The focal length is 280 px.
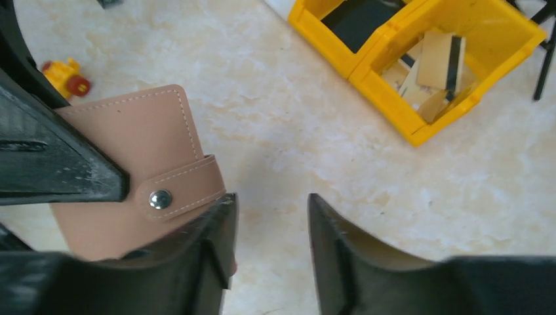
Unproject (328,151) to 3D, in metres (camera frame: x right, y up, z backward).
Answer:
(0.065, 0.010, -0.364)

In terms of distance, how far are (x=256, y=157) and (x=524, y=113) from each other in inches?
14.13

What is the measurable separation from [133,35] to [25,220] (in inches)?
11.48

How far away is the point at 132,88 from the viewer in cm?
40.0

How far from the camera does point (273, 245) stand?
336mm

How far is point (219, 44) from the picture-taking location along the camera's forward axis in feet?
1.360

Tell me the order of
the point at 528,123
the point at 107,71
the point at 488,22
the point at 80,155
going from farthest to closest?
the point at 107,71
the point at 528,123
the point at 488,22
the point at 80,155

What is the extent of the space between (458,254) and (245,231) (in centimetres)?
25.0

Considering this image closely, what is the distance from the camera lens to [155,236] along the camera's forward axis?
142 mm

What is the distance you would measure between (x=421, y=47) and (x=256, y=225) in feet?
1.049

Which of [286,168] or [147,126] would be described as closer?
[147,126]

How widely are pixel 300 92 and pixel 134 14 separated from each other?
0.290 meters

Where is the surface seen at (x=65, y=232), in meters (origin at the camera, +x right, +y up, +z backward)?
(-0.101, -0.035, -0.134)

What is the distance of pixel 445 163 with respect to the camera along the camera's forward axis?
355 millimetres

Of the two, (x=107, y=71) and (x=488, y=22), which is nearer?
(x=488, y=22)

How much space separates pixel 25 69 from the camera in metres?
0.136

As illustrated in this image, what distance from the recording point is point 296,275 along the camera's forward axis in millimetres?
326

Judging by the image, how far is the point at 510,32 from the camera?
326mm

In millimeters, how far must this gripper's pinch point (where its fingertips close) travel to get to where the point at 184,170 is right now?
46

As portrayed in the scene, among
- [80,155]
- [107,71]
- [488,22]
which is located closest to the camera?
[80,155]

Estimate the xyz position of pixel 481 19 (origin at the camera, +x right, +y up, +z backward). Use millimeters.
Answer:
(249, 171, -343)

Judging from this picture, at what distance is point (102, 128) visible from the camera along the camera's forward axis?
129mm

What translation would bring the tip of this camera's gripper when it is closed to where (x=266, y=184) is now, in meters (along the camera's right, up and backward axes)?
(-0.011, -0.011, -0.207)

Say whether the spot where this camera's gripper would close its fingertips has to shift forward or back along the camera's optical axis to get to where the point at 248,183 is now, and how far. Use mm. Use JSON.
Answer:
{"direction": "forward", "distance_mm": 208}

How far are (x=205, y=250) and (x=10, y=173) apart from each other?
0.096 meters

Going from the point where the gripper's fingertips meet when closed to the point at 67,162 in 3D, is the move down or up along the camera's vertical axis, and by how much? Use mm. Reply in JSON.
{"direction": "up", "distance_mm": 19}
